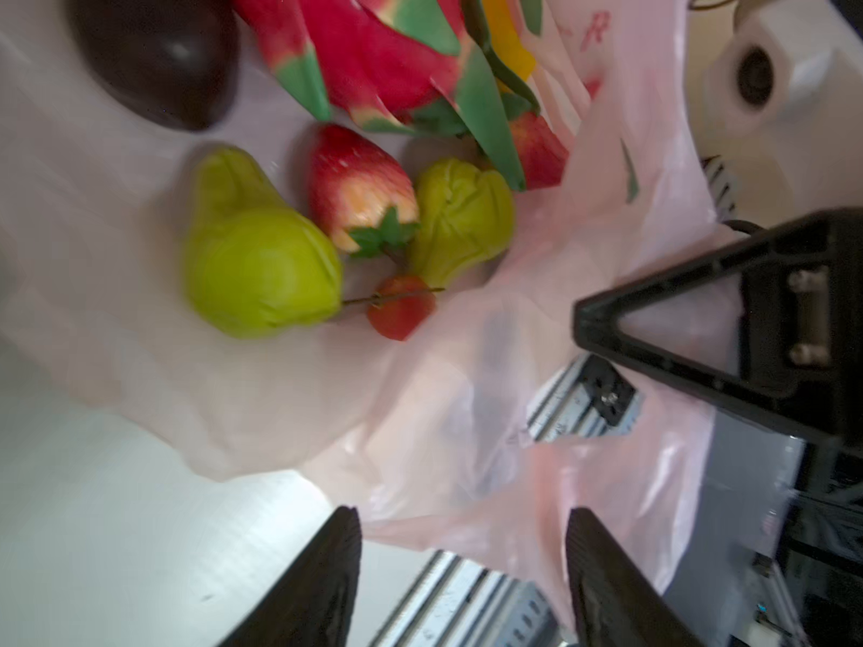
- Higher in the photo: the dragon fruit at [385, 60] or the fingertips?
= The dragon fruit at [385, 60]
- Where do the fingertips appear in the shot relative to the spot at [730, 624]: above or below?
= Above
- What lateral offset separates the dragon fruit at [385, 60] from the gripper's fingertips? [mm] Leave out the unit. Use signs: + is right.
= -34
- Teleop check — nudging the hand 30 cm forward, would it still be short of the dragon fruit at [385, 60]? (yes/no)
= No
